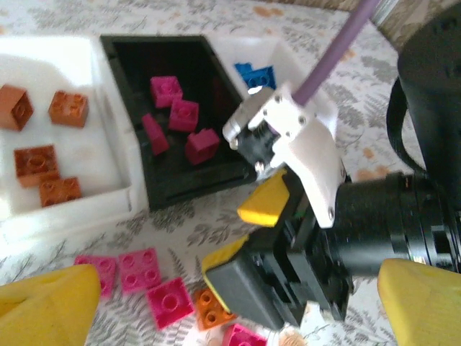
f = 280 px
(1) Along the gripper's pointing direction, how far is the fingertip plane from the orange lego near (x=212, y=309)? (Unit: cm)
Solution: 9.3 cm
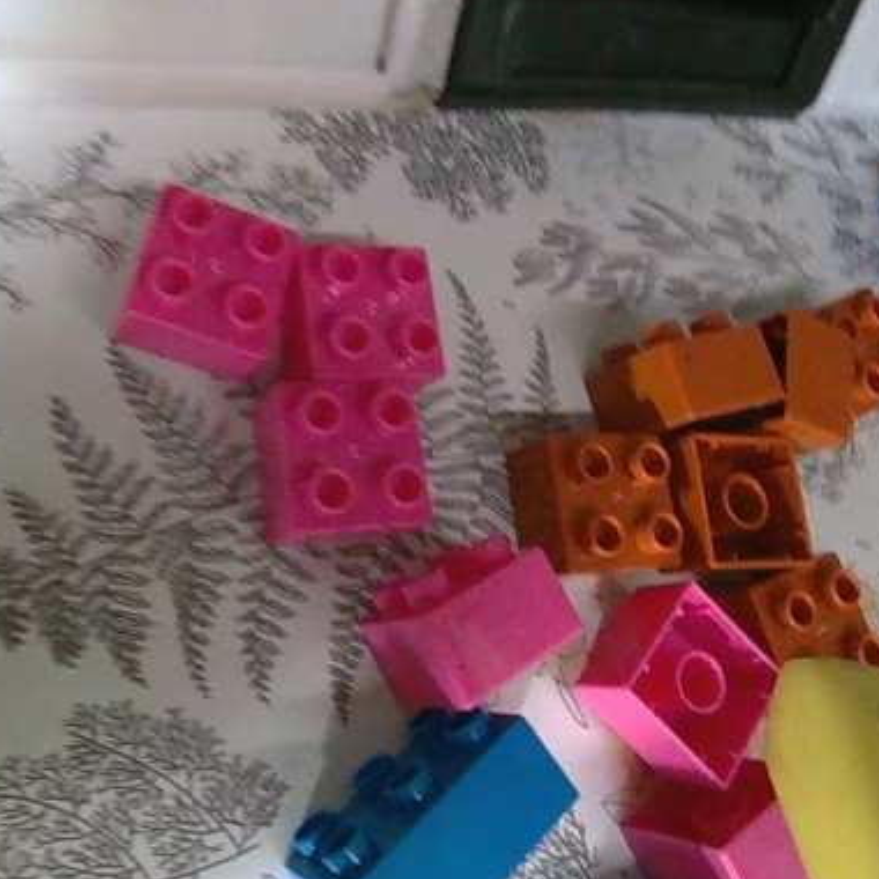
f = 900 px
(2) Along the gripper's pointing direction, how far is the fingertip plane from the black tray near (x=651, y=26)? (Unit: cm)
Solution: 16.9 cm
